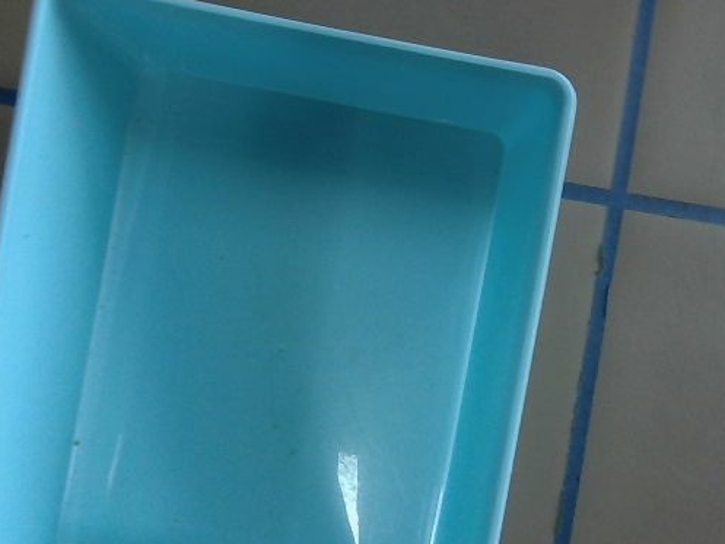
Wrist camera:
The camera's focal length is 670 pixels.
Hey, which is nearer the camera, the spot at pixel <199, 197> or the spot at pixel <38, 203>? Tell me briefly. The spot at pixel <38, 203>, it seems.
Hey, which is nearer the camera, the spot at pixel <327, 53> or the spot at pixel <436, 499>? Tell me briefly. The spot at pixel <327, 53>, it seems.
What's the distance from my viewpoint to the spot at pixel <679, 283>? I need it in millimeters. A rough figure will do. Tell me briefly. Approximately 410 mm.
Can you tell if the spot at pixel <557, 29> is more than 300 mm away from the camera? (yes/no) Yes.
What's the distance from my viewpoint to the spot at pixel <344, 296>? I need it in millimeters. A rough figure will do. Tell me briefly. The camera is 409 mm from the spot at pixel <344, 296>.
